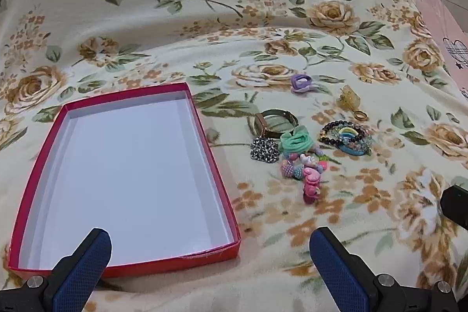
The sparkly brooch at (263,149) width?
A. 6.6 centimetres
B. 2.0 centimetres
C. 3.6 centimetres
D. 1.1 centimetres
C
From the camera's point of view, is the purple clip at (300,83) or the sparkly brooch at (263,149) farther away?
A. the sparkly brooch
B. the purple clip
B
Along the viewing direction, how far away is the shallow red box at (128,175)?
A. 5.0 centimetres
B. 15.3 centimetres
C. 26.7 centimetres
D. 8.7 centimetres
C
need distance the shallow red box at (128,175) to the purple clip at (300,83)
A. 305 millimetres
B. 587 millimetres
A
